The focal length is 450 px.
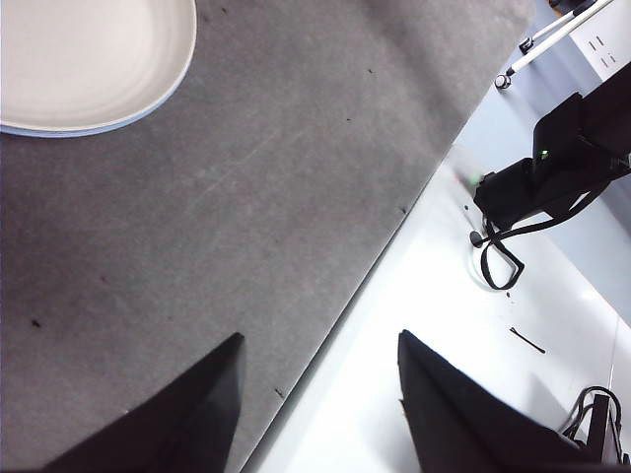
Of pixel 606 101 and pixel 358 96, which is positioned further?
pixel 358 96

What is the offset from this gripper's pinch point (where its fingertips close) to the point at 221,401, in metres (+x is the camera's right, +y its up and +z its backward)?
(-0.023, -0.007, 0.024)

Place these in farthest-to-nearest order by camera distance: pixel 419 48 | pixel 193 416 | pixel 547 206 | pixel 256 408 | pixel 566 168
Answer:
pixel 419 48 → pixel 547 206 → pixel 566 168 → pixel 256 408 → pixel 193 416

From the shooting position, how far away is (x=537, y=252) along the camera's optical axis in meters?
0.55

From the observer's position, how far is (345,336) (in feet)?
1.19

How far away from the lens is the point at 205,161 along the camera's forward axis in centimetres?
34.3

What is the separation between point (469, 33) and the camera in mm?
634

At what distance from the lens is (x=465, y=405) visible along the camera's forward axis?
0.268 ft

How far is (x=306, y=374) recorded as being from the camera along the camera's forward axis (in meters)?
0.33

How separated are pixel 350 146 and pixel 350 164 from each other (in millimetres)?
20

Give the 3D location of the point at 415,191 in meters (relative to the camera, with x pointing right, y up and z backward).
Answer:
(0.097, 0.047, -0.467)

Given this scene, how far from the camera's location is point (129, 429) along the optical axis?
0.251ft

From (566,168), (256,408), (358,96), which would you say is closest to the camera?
(256,408)

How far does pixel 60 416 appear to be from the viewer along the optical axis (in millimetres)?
245

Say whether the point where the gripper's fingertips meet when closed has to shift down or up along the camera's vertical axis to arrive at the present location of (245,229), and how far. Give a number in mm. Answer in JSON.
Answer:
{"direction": "up", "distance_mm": 36}

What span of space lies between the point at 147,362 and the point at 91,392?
0.03m

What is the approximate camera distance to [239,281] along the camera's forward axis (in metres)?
0.33

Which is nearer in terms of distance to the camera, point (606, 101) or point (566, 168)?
point (606, 101)

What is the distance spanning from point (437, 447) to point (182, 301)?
240mm

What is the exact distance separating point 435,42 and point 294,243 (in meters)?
0.37

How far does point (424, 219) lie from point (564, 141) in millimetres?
141

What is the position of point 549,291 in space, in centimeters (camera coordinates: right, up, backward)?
(27.2, -6.5, -53.9)

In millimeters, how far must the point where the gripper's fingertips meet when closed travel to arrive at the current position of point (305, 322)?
227

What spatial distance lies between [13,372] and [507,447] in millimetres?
261

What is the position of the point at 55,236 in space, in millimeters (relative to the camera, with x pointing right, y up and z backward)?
(-161, 0, -271)

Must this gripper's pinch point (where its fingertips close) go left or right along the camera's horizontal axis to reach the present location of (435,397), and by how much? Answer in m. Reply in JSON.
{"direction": "right", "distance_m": 0.021}
